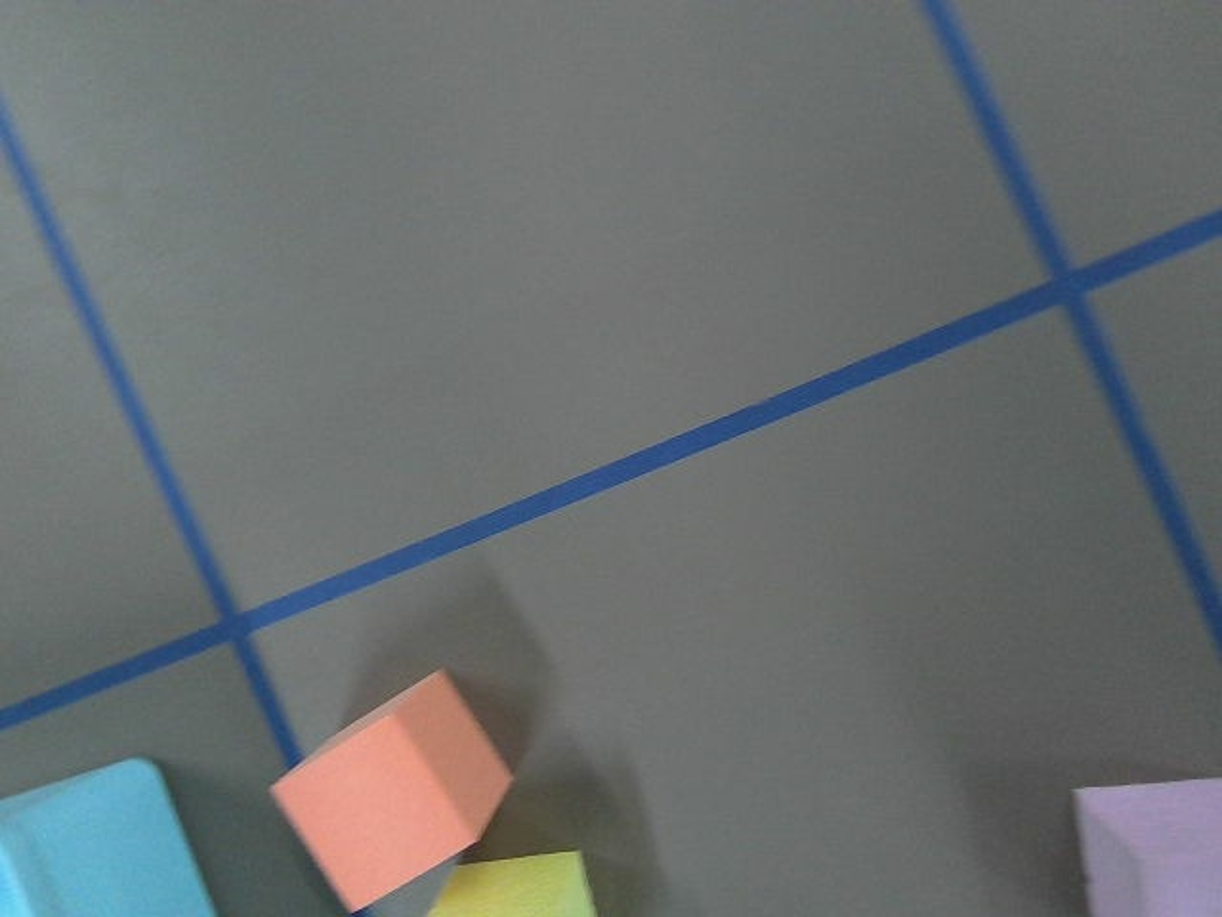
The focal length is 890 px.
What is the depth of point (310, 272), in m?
0.397
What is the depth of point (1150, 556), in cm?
35.9
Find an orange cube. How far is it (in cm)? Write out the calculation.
Location: (405, 788)
Edges: (353, 725), (440, 860)
Apparent size = √((440 - 353)² + (860 - 725)²) = 161 px
Actual size ≈ 6.3 cm
Depth = focal length · actual size / apparent size = 890 · 6.3 / 161 = 34.8 cm
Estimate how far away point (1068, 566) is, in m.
0.364
